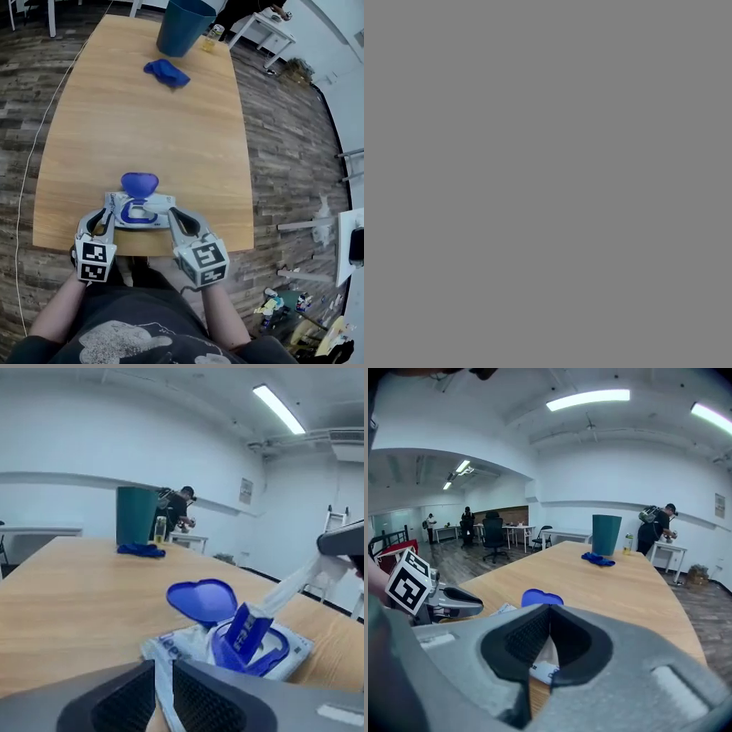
From where this photo was taken, how far away is the spot at pixel (135,431)? No need to be exact. Write numbers in words. -> Two hundred thirty-eight centimetres
From where this photo was taken, how far away is the spot at pixel (38,645)? No need to be exact. Write numbers in words. -> Twelve centimetres
From where this photo was taken, how far away is the spot at pixel (163,627)? No need to be exact. Write numbers in words. -> Twenty-one centimetres
